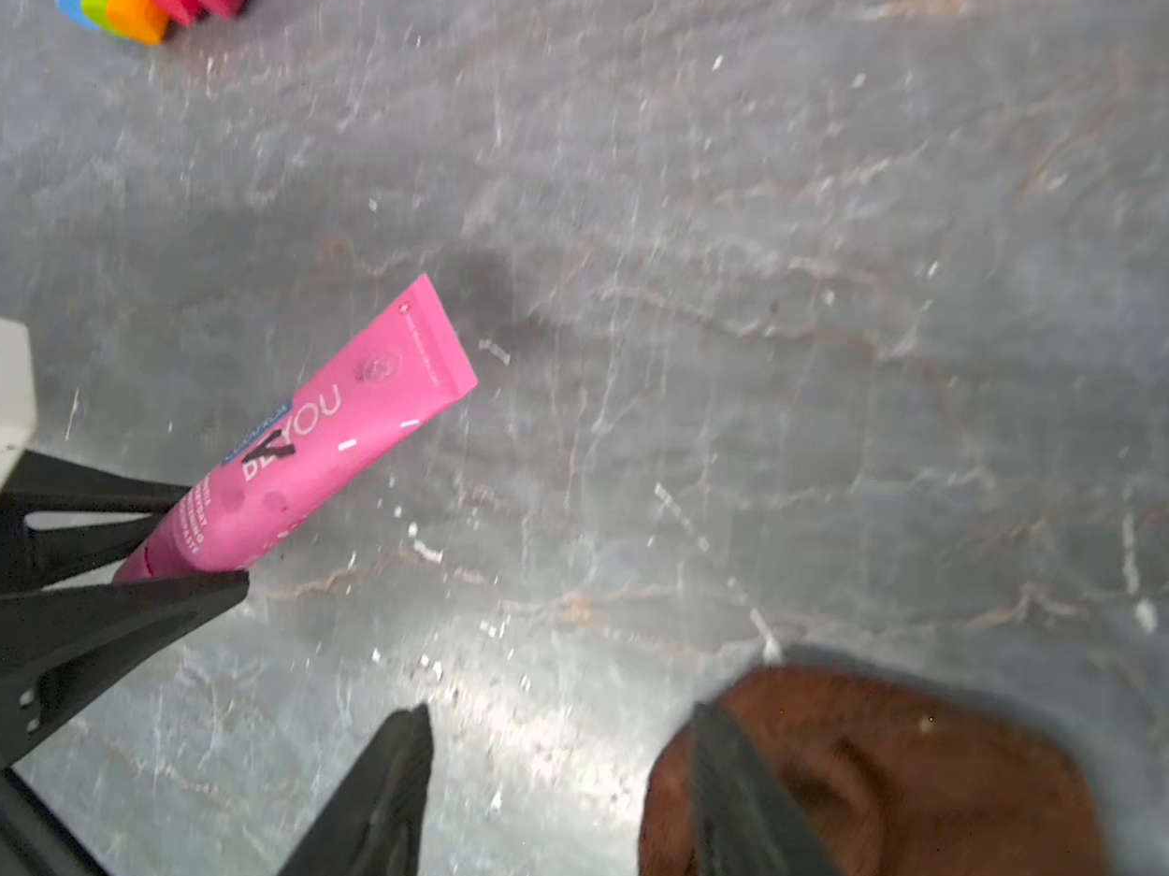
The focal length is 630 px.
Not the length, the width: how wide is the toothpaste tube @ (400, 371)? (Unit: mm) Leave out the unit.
30
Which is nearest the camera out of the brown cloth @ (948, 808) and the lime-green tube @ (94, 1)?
brown cloth
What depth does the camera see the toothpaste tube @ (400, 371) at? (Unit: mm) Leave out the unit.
192
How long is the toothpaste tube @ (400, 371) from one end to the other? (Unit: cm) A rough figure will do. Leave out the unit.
12
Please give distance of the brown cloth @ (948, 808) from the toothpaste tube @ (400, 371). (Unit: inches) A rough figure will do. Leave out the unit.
7
